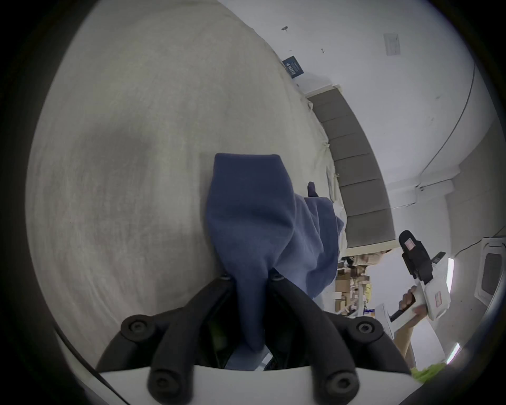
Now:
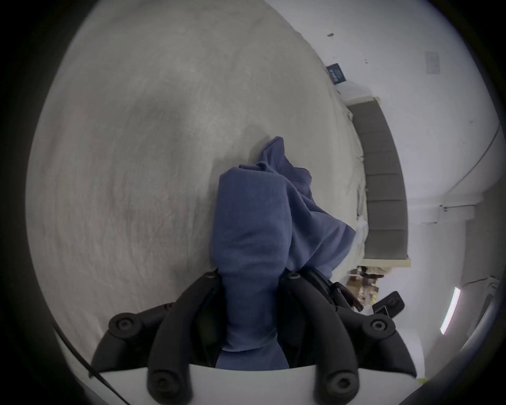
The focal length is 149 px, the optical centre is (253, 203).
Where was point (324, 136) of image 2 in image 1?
[262, 99]
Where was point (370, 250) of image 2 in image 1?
[353, 238]
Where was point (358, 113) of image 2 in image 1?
[319, 102]
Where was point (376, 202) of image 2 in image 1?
[350, 186]
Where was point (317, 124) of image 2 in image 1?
[250, 85]
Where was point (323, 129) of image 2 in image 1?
[261, 93]
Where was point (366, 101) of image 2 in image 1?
[326, 90]
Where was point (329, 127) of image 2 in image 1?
[274, 97]
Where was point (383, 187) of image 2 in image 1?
[354, 170]
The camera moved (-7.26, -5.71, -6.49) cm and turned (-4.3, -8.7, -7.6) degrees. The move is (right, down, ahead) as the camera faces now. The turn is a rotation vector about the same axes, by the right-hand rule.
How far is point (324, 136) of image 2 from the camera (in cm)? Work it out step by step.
Same point in image 1: (262, 99)
Lens distortion: too large to triangulate
Depth by eye ≈ 26.8 cm
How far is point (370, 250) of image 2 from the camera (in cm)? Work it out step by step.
Same point in image 1: (353, 238)
Lens distortion: too large to triangulate
Depth by eye ≈ 63.4 cm
